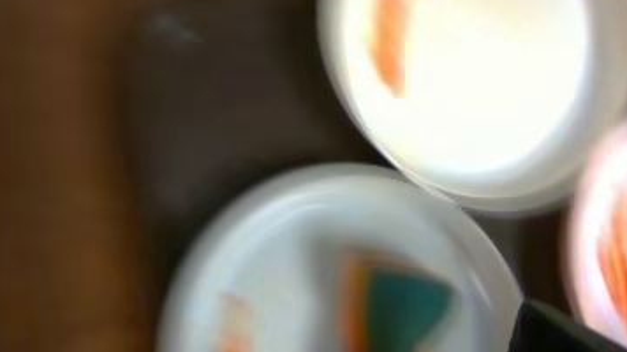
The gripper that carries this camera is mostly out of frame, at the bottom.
Should the hand be moved left or right to match up with the sponge? Format: JSON
Answer: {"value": "right"}
Project the fingertip-to-sponge vector onto the approach axis: how long is it? Use cm. Format: JSON
Answer: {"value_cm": 15.4}
